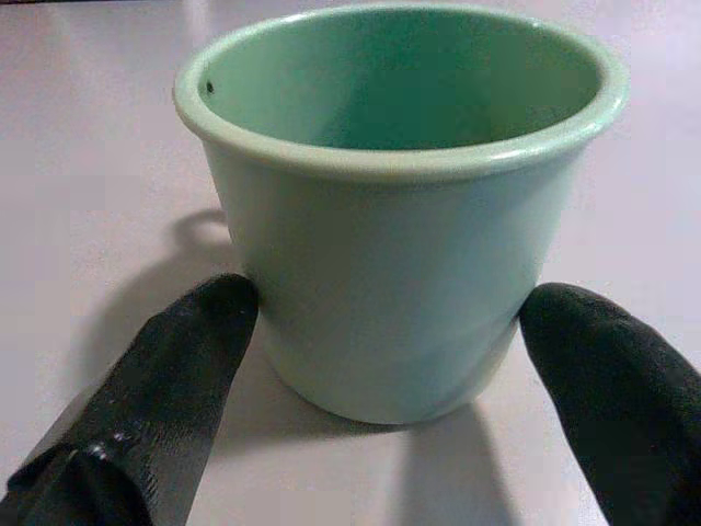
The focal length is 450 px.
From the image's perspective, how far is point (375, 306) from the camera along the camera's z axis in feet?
0.269

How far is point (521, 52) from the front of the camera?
10.1cm

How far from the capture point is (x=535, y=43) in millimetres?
98

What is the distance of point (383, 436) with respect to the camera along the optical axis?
0.112 meters

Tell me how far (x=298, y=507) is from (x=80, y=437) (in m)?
0.060

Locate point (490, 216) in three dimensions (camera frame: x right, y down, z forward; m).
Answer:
(0.020, -0.007, 0.069)

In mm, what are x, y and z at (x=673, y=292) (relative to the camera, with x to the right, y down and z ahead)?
(105, 9, 150)

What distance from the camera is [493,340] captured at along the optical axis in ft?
0.320

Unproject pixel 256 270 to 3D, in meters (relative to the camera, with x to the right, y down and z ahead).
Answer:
(-0.021, 0.001, 0.093)

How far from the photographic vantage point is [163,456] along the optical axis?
6.3cm

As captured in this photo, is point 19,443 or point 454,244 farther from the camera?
point 19,443

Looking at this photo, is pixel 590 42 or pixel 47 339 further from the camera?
pixel 47 339

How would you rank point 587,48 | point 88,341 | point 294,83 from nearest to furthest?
point 587,48 → point 294,83 → point 88,341

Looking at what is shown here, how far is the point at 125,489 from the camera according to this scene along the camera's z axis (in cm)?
5.7

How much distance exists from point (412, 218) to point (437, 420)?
69mm

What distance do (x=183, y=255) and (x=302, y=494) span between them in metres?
0.102

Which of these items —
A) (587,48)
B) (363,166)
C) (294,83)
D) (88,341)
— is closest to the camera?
(363,166)

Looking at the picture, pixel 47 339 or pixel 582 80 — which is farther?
pixel 47 339

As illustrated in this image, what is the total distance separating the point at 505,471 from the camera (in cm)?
10.6

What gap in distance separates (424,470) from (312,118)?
0.095m

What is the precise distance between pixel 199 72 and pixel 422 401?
8.4cm

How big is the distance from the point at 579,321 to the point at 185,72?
3.39 inches

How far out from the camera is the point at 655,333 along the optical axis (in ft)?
0.238
